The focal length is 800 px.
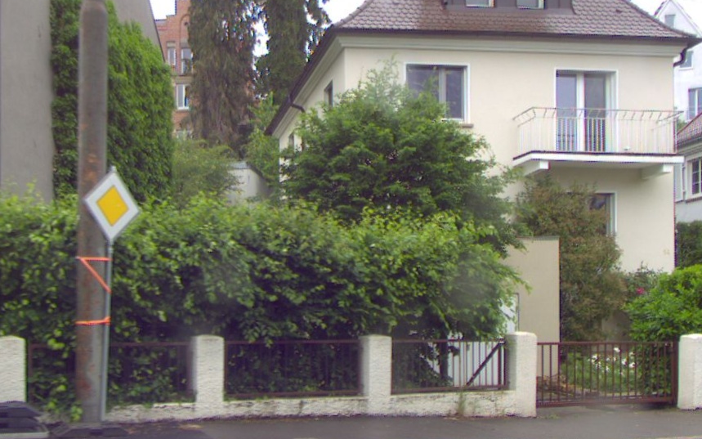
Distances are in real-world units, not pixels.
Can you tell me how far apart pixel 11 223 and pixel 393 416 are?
552 centimetres

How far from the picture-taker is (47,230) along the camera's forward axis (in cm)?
895

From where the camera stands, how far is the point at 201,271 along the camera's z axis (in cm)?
958

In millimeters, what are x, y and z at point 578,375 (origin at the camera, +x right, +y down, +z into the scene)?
(4669, 3159, 17454)

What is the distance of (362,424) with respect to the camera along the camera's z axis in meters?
10.6

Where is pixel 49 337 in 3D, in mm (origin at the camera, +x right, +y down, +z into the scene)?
(-3535, 1305, 8999)

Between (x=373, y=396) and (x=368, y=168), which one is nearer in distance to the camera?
(x=373, y=396)

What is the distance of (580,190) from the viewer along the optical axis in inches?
861

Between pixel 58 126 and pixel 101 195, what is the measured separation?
923 centimetres

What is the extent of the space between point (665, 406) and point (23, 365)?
9.72m

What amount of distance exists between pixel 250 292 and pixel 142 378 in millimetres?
1727

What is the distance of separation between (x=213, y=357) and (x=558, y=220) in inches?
477

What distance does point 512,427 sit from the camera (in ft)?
34.9

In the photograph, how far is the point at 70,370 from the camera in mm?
8720

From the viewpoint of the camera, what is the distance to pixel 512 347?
12.0 meters

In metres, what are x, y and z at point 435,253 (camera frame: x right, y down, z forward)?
(1.15, 0.46, 11.64)

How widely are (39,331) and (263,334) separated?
2.92 metres

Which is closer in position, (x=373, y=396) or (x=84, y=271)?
(x=84, y=271)

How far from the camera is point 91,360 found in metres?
8.72

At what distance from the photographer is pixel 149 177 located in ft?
70.3

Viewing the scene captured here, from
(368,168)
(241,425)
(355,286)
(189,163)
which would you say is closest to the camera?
(241,425)

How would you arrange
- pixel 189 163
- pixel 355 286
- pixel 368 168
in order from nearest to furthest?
pixel 355 286, pixel 368 168, pixel 189 163

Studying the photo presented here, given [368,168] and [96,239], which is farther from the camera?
[368,168]
